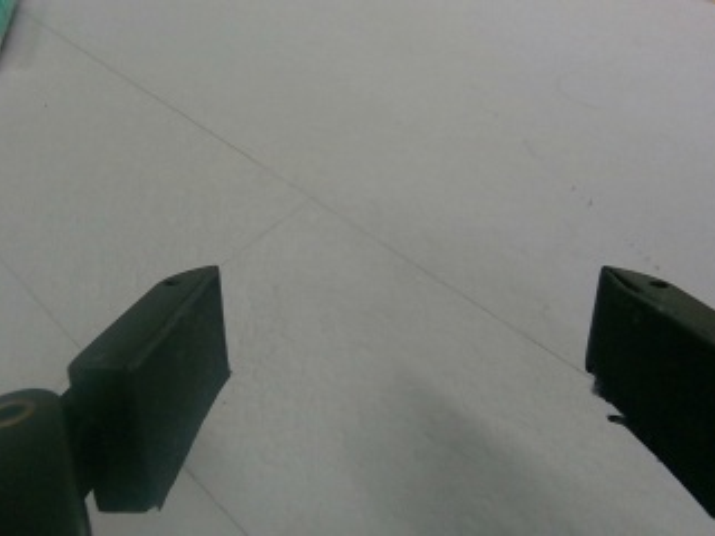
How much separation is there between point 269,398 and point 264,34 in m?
0.21

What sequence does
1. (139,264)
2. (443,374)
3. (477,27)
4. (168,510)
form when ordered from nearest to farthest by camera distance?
(168,510), (443,374), (139,264), (477,27)

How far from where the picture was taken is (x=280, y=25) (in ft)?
0.89

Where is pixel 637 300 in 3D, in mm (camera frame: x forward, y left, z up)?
(81, -47, -5)

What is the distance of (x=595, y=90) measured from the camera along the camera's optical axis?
0.24m

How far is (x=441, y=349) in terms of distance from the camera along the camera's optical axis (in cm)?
15.0

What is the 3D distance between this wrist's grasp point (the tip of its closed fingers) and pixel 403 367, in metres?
0.04

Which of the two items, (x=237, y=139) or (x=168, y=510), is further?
(x=237, y=139)

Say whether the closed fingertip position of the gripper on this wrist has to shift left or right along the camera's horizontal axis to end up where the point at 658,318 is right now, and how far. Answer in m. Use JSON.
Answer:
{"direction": "right", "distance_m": 0.038}

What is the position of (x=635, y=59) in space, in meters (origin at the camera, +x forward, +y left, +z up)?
(0.260, -0.151, 0.114)

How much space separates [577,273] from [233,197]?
0.13 meters

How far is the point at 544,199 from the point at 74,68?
232mm

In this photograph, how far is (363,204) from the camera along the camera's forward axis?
0.612ft

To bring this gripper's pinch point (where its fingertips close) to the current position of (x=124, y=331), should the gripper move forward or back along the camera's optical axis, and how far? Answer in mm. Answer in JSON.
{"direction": "back", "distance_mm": 41}

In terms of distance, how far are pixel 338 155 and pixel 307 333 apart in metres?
0.09

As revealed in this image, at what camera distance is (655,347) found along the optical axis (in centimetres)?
7.7

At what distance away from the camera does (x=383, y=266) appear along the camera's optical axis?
16.9 centimetres

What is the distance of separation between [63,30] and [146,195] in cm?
15.2

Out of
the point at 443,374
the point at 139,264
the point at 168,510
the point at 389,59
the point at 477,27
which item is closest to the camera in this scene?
the point at 168,510

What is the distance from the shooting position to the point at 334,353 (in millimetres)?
148

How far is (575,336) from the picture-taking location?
154 millimetres

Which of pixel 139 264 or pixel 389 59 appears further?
pixel 389 59

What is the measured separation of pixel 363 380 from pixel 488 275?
59mm

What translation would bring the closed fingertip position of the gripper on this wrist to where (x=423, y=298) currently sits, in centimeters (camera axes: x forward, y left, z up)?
(4.9, -1.2, -0.4)

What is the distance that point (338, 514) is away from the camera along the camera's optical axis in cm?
12.1

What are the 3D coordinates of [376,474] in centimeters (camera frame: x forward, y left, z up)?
(12.7, -0.5, -5.4)

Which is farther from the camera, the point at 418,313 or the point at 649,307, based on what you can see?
the point at 418,313
